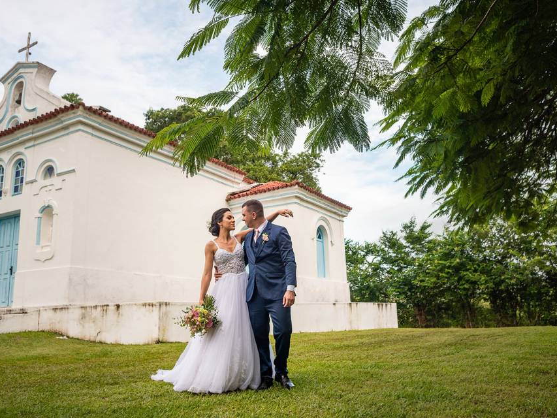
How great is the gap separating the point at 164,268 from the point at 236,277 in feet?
32.2

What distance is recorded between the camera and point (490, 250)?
21.2m

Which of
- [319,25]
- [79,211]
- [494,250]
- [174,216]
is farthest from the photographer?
[494,250]

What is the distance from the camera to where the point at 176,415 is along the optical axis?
369cm

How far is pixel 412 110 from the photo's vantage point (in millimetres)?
4188

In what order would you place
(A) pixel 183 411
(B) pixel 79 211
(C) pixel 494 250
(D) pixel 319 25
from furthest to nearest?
(C) pixel 494 250 → (B) pixel 79 211 → (A) pixel 183 411 → (D) pixel 319 25

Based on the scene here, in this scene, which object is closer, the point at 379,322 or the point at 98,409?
the point at 98,409

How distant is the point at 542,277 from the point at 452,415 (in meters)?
19.3

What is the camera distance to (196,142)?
9.85ft

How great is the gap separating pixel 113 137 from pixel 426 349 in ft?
32.4

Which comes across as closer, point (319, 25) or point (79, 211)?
point (319, 25)

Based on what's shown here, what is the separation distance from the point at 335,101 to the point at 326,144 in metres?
0.32

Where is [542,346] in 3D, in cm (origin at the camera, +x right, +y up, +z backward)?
(431, -224, -775)

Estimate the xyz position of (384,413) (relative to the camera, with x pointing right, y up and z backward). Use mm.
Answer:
(812, -1572, -3643)

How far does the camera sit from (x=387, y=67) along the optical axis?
135 inches

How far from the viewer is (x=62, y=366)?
21.8 ft

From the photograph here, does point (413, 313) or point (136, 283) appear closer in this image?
point (136, 283)

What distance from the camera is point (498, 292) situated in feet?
70.2

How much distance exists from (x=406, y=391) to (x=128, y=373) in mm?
3310

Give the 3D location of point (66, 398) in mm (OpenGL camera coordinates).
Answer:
(-1956, -1753, -4381)

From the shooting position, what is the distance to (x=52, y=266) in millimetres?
11980

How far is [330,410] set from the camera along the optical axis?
12.2 ft

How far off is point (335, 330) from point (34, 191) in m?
9.80
